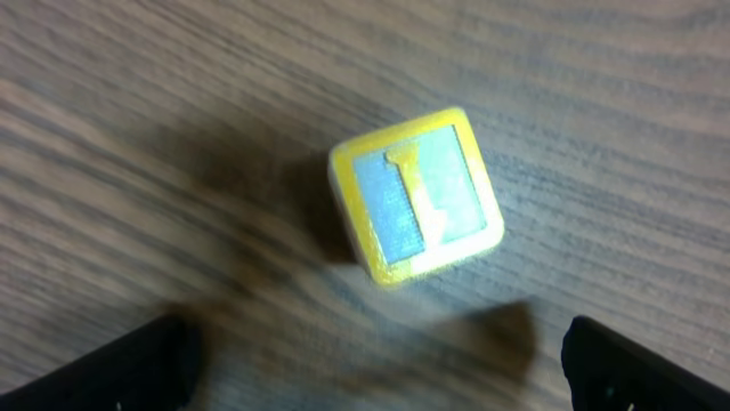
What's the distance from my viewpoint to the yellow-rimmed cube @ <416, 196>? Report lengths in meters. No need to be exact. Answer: 0.07 meters
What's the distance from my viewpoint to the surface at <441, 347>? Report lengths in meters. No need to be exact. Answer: 0.11 meters
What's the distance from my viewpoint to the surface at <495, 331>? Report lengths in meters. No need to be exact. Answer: 0.11 meters
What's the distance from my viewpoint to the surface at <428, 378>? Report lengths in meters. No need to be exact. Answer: 0.10 meters
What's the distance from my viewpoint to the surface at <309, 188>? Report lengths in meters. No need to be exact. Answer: 0.10 meters
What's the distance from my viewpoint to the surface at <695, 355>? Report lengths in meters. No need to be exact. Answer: 0.11 meters
